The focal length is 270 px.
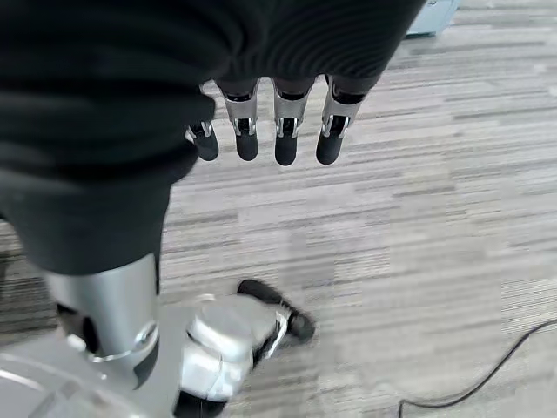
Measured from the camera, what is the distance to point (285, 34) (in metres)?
0.07

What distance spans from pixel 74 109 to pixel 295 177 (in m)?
0.70

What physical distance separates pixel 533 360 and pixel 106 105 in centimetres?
85.6

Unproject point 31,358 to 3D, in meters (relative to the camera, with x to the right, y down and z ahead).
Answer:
(-0.126, 0.073, 0.147)

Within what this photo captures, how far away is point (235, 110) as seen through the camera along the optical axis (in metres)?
0.16

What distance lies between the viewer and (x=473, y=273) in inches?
25.29

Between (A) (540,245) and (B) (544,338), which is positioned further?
(A) (540,245)

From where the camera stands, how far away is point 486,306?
2.010 ft

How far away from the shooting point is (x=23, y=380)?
14.1 cm

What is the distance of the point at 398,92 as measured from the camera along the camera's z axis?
835mm

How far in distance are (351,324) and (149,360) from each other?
57.5 cm

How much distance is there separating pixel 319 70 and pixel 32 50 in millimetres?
77

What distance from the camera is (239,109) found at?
0.509 feet

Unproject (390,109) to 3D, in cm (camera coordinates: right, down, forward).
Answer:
(37.2, -33.4, 81.4)

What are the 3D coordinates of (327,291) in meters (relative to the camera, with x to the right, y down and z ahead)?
(0.142, 0.157, 0.621)

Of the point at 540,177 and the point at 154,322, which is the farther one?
the point at 540,177

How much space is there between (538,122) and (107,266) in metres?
1.17

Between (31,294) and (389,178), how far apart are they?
0.90 m

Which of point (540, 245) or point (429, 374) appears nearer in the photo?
point (429, 374)

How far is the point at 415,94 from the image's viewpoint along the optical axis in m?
0.83

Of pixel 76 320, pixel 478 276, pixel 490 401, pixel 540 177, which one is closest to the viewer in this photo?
pixel 76 320

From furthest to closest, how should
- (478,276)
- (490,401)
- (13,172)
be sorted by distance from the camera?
(478,276), (490,401), (13,172)

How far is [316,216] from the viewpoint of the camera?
27.11 inches
